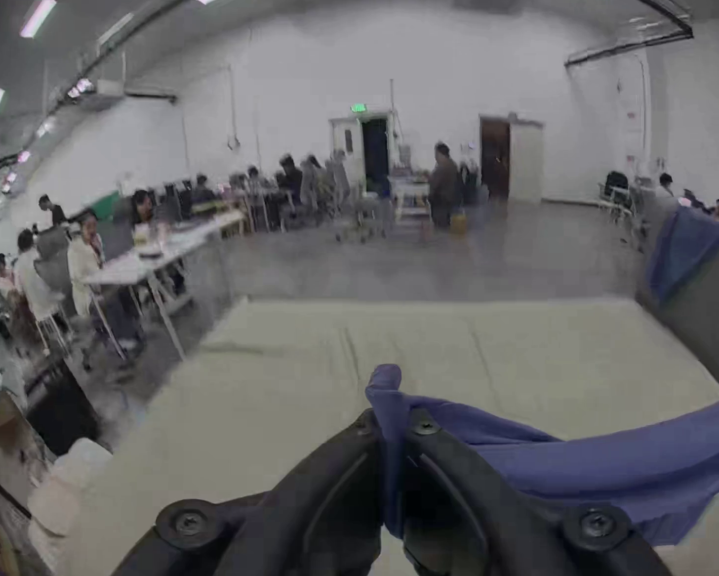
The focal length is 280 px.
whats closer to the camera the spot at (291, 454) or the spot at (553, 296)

It's the spot at (291, 454).

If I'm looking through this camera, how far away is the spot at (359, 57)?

Approximately 16.8 ft.

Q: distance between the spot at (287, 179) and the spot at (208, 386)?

The distance is about 13.6 ft.

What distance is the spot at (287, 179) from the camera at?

It's about 14.2 ft away.

